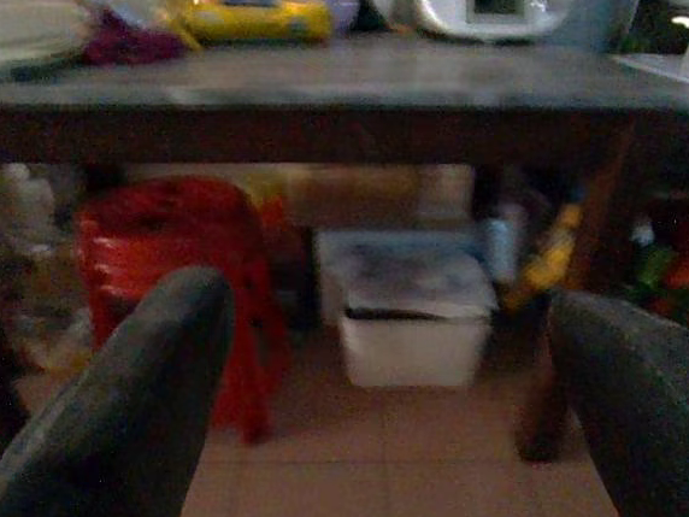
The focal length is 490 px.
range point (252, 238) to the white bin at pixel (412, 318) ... 352 mm
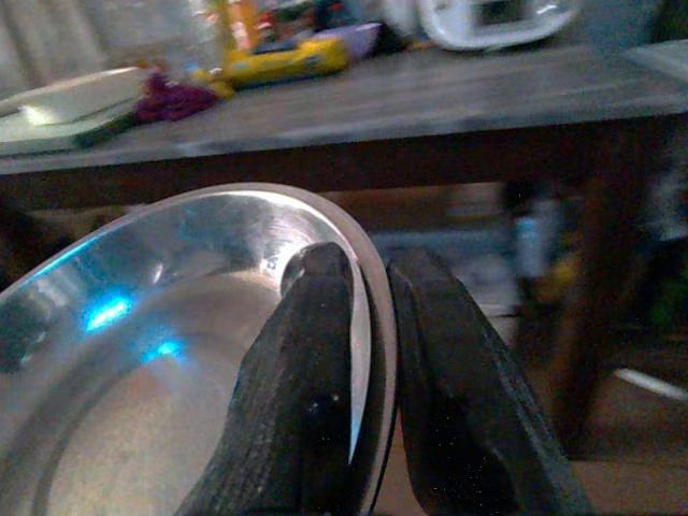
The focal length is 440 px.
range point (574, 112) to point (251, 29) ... 748 mm
